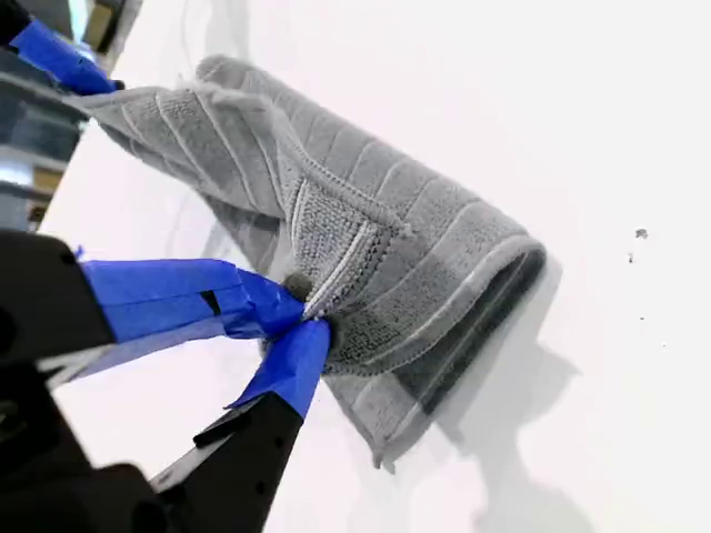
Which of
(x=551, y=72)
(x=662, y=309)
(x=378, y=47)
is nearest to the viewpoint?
(x=662, y=309)

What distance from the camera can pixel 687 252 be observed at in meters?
0.171

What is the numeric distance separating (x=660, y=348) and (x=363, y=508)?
0.160 metres

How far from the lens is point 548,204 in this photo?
0.696 ft

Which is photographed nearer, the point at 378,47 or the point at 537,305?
the point at 537,305

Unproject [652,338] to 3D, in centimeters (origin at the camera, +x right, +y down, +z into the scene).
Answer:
(10.1, 2.5, 17.4)

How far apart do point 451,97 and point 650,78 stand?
98 mm

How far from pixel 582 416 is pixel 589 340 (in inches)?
1.11

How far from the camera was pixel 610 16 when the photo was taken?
20.8cm

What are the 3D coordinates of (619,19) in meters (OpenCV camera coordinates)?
(0.106, -0.101, 0.205)

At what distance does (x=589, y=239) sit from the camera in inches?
7.75

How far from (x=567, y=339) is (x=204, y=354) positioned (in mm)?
291

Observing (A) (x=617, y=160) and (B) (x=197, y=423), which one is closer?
(A) (x=617, y=160)

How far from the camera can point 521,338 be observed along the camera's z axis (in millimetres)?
209

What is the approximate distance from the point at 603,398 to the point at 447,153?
138 mm

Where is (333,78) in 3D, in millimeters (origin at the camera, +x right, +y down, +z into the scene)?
(-18, -131, 352)

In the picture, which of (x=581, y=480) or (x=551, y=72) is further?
(x=551, y=72)

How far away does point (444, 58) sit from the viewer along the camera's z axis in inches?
10.78

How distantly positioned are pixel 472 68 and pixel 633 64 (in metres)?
0.081

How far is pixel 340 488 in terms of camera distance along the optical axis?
0.268 metres

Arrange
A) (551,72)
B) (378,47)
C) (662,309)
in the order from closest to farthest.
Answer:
(662,309), (551,72), (378,47)

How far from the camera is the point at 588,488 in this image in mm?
179

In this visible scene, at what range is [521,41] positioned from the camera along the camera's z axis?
0.239 m
